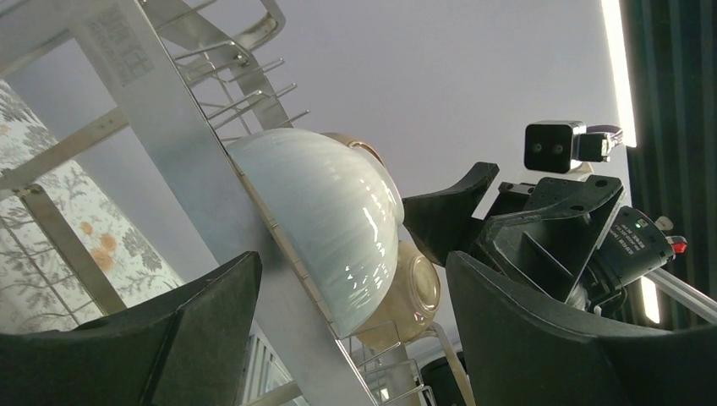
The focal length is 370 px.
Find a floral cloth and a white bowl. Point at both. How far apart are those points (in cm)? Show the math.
Floral cloth: at (46, 302), depth ≈ 43.7 cm
White bowl: at (325, 186), depth ≈ 16.3 cm
Offset across the image ≈ 38.7 cm
Depth offset = 43.7 - 16.3 = 27.4 cm
Distance = √(offset across the image² + depth offset²) = √(38.7² + 27.4²) = 47.4 cm
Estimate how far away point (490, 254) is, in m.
0.20
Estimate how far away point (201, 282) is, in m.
0.10
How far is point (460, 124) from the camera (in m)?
0.71
